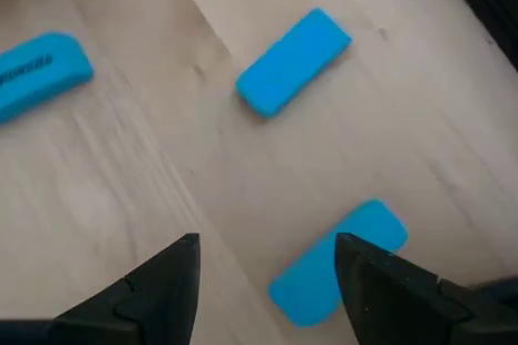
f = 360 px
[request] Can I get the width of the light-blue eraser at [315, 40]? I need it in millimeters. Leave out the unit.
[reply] 22
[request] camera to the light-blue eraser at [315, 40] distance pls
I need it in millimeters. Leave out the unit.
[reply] 157
